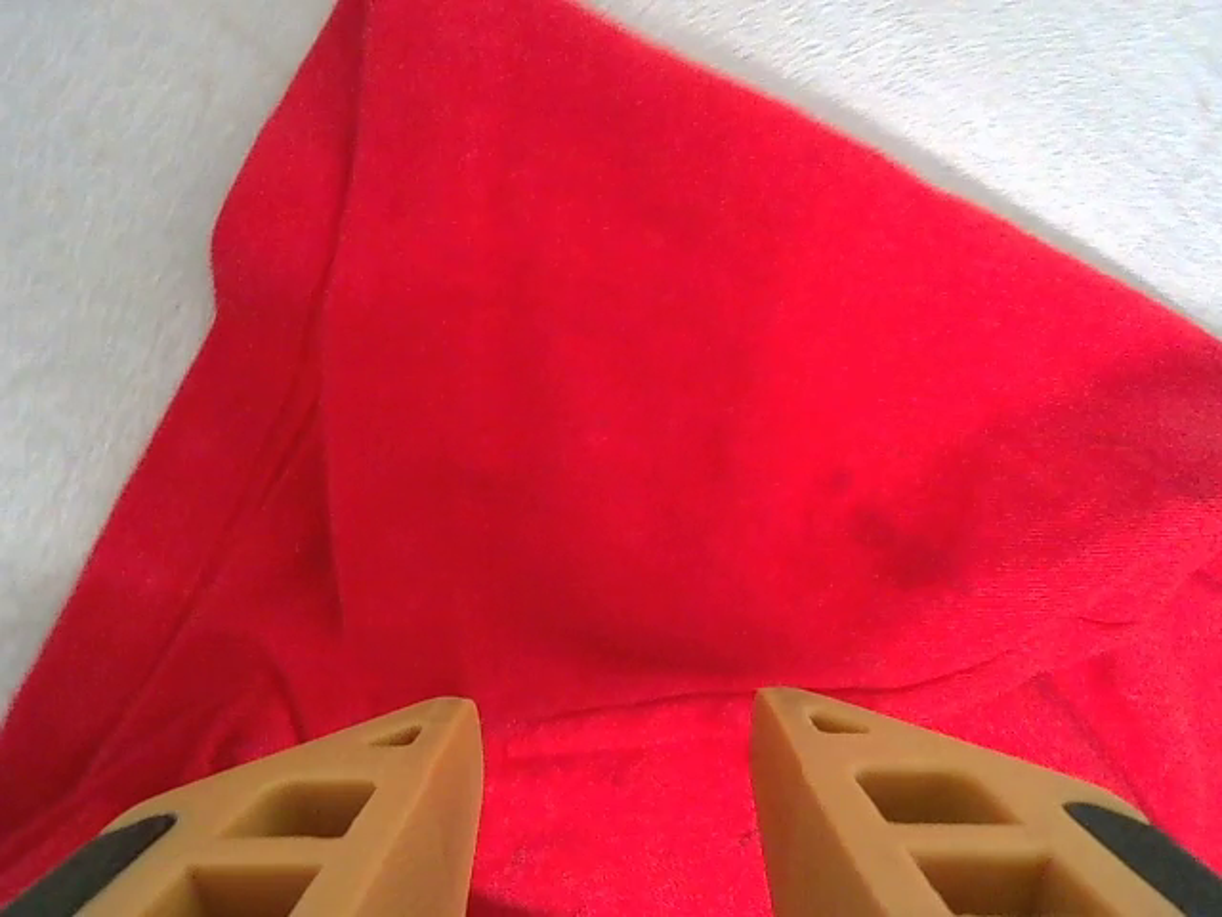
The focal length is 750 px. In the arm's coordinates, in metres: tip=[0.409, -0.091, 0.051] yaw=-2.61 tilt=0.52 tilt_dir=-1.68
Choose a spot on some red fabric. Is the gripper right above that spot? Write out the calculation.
Red fabric: at (608, 405)
Spot straight below the gripper: (558, 663)
Gap right in the image ~ 0.007 m
Gap up in the image ~ 0.041 m
Image right, in the arm's axes = (cos(yaw), sin(yaw)) = (cos(-2.61), sin(-2.61)) = (-0.862, -0.507)
Image up, in the arm's axes = (-sin(yaw), cos(yaw)) = (0.507, -0.862)
Move = gap right * image right + gap up * image up = 0.007 * (-0.862, -0.507) + 0.041 * (0.507, -0.862) = (0.015, -0.039) m
New position = tip + move = (0.409, -0.091) + (0.015, -0.039) = (0.424, -0.130) m
Distance to move = sqrt(0.015**2 + (-0.039)**2) = 0.042 m
Lined up (within 0.02 m)? 0.042 >= 0.02, so no
